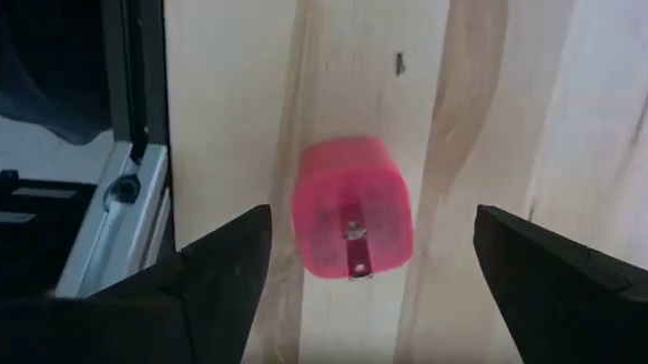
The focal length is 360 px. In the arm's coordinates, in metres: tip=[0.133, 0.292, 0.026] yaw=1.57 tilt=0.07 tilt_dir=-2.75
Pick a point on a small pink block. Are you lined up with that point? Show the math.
Small pink block: at (353, 222)
Where the gripper would land: (380, 224)
Error right in the image ≈ -0.008 m
Error up in the image ≈ 0.005 m
Image right, in the arm's axes = (cos(yaw), sin(yaw)) = (cos(1.57), sin(1.57)) = (0.001, 1.000)
Image up, in the arm's axes = (-sin(yaw), cos(yaw)) = (-1.000, 0.001)
Move = error right * image right + error up * image up = -0.008 * (0.001, 1.000) + 0.005 * (-1.000, 0.001) = (-0.005, -0.008) m
New position = tip + move = (0.133, 0.292) + (-0.005, -0.008) = (0.128, 0.284) m
Distance to move = sqrt((-0.005)^2 + (-0.008)^2) = 0.009 m
Lined up (within 0.02 m)? 0.009 < 0.02, so yes
